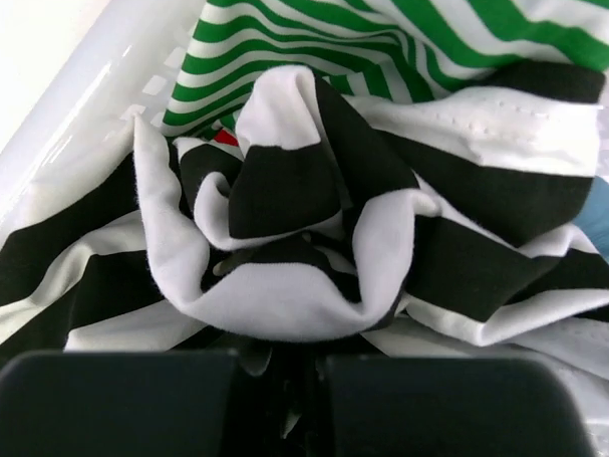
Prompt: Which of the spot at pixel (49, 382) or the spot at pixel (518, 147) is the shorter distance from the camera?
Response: The spot at pixel (49, 382)

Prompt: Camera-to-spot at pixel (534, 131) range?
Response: Approx. 0.084 meters

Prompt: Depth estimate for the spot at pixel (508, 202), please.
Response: Approx. 0.087 meters

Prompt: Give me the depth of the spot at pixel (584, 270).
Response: Approx. 0.103 meters

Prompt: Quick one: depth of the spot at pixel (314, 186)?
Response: Approx. 0.085 meters

